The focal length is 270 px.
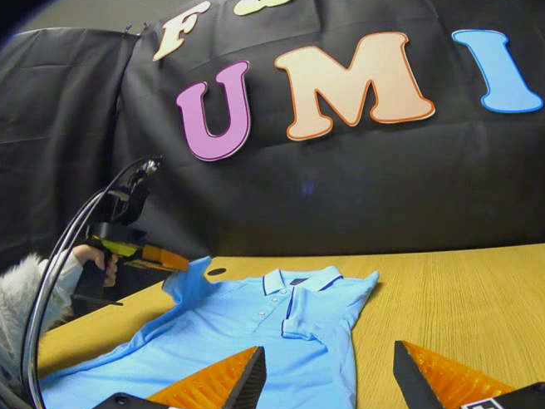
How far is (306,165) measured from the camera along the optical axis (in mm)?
666

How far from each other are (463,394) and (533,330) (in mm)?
277

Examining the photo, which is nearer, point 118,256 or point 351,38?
point 118,256

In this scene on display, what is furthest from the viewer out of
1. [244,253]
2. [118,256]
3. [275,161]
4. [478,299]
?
[244,253]

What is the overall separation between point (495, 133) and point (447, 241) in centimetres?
32.5

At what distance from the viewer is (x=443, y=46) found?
17.72 inches

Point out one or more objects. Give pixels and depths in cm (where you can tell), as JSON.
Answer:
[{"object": "wooden table", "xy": [542, 318], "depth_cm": 17.4}, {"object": "dark cable", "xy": [33, 325]}, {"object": "fuzzy grey sleeve", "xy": [2, 313]}, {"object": "light blue polo shirt", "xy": [295, 380], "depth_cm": 23.9}]

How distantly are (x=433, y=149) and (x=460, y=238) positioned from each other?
0.252 meters

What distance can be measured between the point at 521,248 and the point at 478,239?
0.378 ft

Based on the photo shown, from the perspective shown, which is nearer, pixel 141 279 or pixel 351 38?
pixel 351 38

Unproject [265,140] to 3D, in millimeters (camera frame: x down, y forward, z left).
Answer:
(-198, 705, 24)

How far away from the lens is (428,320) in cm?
28.2

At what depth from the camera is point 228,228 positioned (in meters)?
0.829

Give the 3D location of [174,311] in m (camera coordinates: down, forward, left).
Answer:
(0.223, 0.454, 0.200)

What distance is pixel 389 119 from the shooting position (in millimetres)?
551

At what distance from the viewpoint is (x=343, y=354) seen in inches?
10.00

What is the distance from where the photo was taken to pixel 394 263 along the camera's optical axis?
0.525 meters

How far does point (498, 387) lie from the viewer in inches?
1.98
